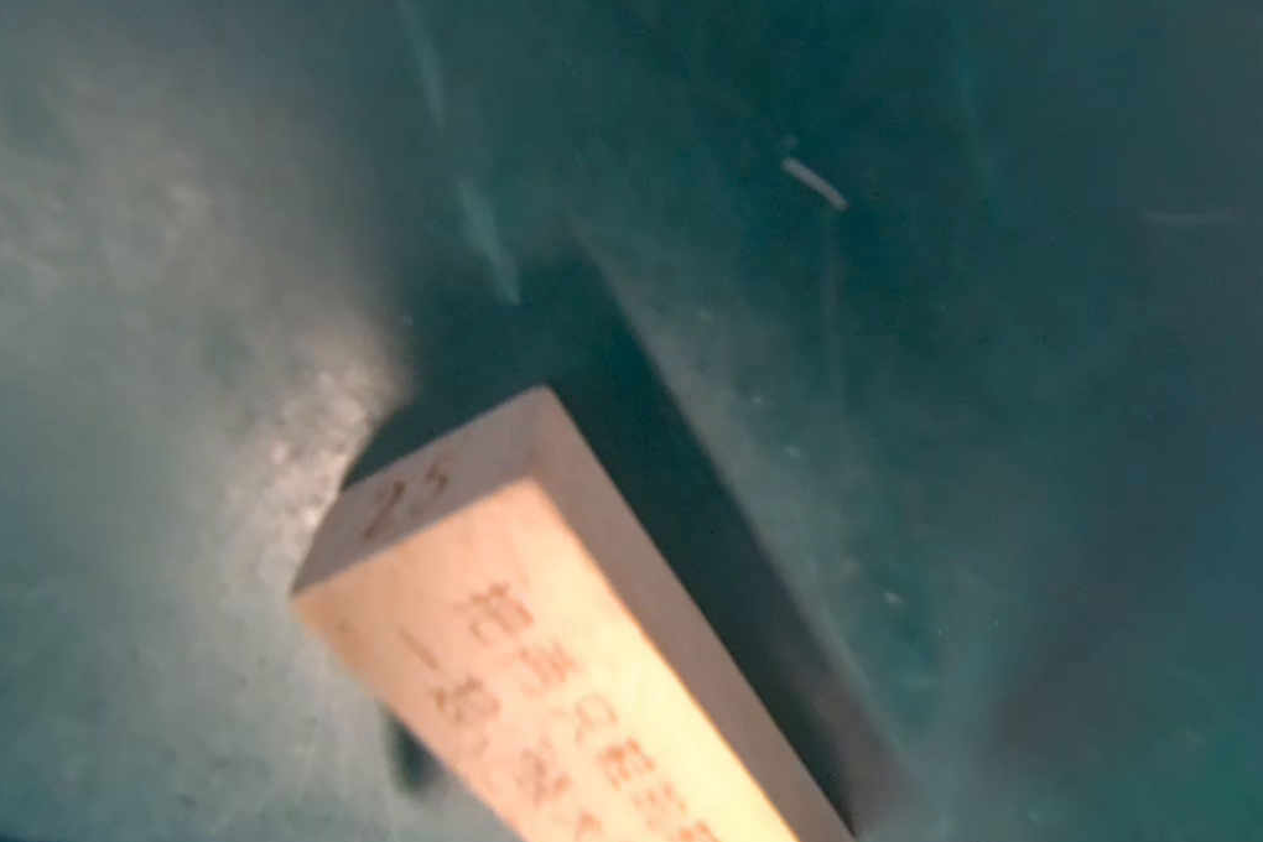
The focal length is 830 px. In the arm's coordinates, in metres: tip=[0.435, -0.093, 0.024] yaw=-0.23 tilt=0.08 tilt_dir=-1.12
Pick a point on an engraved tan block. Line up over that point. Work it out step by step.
Engraved tan block: at (488, 586)
Where the gripper would land: (683, 835)
Error right in the picture ≈ -0.018 m
Error up in the picture ≈ 0.040 m
Picture right, in the arm's axes = (cos(yaw), sin(yaw)) = (cos(-0.23), sin(-0.23)) = (0.974, -0.228)
Picture up, in the arm's axes = (-sin(yaw), cos(yaw)) = (0.228, 0.974)
Move = error right * picture right + error up * picture up = -0.018 * (0.974, -0.228) + 0.040 * (0.228, 0.974) = (-0.008, 0.043) m
New position = tip + move = (0.435, -0.093) + (-0.008, 0.043) = (0.427, -0.050) m
Length of the move = sqrt((-0.008)^2 + 0.043^2) = 0.044 m
Lined up before moving (within 0.02 m)? 0.044 >= 0.02, so no
